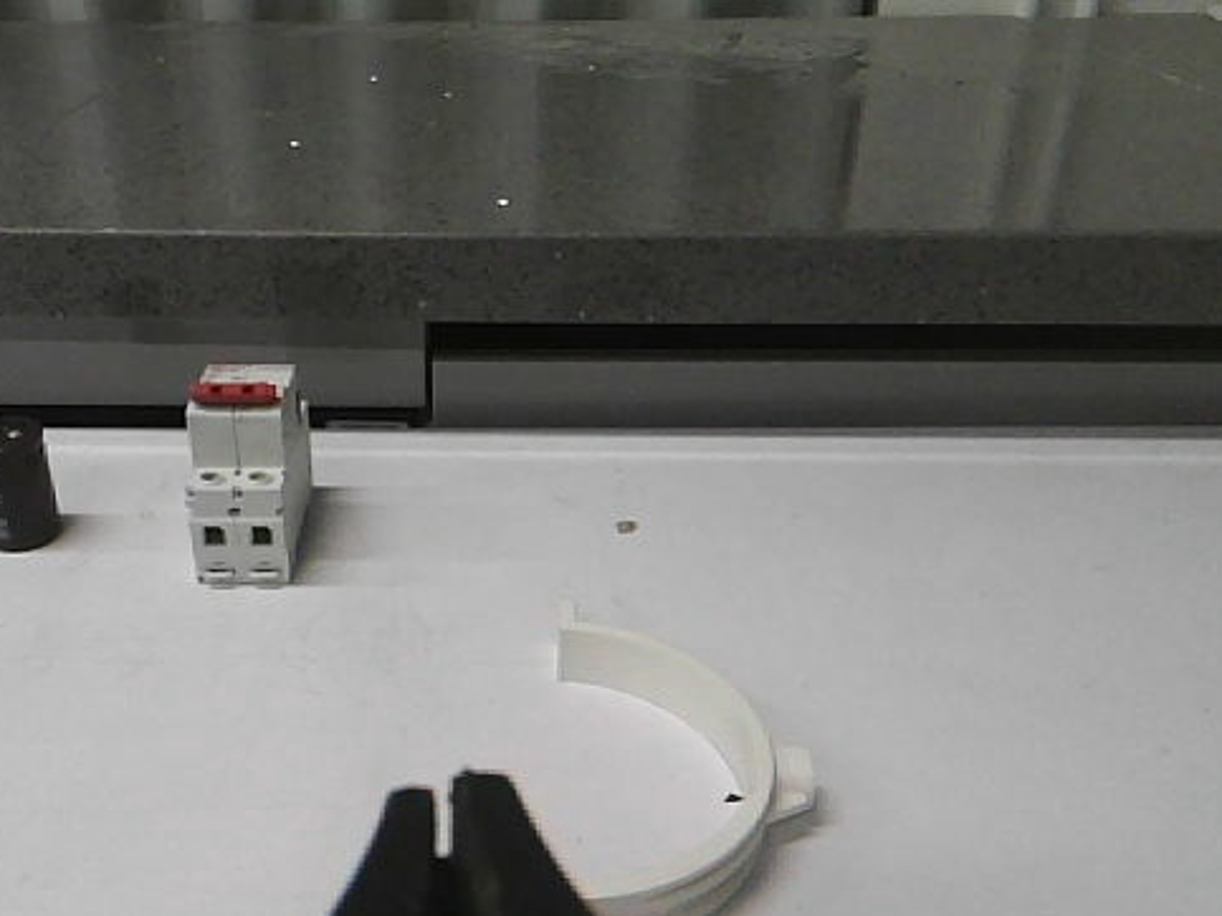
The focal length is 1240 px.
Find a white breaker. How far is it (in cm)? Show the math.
Position in the image: (249, 474)
Edges: (249, 365), (249, 583)
Apparent size = 583 − 365 = 218 px
True size ≈ 8.2 cm
Depth = focal length × true size / apparent size = 1240 × 8.2 / 218 = 46.6 cm
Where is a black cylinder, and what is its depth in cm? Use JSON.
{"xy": [8, 484], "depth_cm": 47.9}
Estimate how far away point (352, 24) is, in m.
1.004
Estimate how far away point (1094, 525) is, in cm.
50.3
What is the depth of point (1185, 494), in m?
0.522
